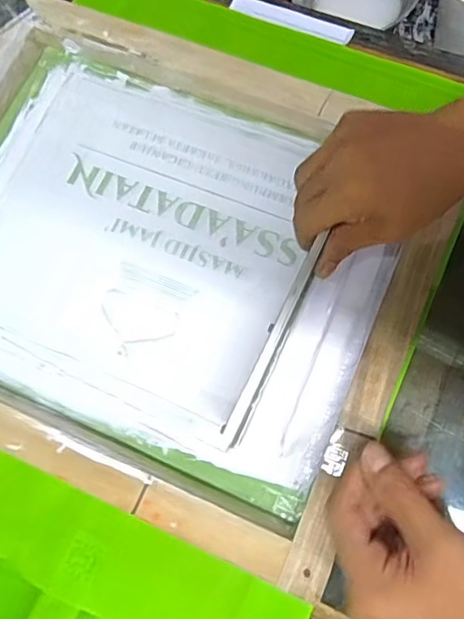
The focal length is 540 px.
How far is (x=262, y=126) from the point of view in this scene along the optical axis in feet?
1.57

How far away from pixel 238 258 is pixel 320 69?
0.665 feet

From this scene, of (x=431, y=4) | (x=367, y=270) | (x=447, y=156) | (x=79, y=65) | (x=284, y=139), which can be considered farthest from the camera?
(x=431, y=4)

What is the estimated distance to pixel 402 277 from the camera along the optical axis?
1.268ft

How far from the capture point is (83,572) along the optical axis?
1.466ft

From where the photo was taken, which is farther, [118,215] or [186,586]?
[118,215]

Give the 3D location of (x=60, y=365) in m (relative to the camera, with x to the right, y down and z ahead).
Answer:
(-0.131, 0.041, 0.483)

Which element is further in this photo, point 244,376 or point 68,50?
point 68,50

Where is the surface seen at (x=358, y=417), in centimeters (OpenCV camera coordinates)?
(9.4, 7.5, 38.3)

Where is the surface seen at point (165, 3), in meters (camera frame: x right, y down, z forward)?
(-0.062, -0.309, 0.530)

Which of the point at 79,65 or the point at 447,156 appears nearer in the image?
the point at 447,156

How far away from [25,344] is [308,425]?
244mm

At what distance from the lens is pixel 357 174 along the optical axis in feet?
0.98

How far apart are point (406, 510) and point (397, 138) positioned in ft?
0.68

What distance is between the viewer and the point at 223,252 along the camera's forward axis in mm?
466

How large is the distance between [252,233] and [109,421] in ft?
0.62

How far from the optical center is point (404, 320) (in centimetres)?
38.8

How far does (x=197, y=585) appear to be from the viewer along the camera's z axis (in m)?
0.44

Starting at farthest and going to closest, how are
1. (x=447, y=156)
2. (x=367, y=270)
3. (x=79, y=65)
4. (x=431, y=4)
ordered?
1. (x=431, y=4)
2. (x=79, y=65)
3. (x=367, y=270)
4. (x=447, y=156)

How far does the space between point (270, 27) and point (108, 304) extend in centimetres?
30.0

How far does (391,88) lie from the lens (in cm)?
46.0

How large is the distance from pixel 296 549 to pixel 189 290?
214 mm

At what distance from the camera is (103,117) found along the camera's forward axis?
520 mm
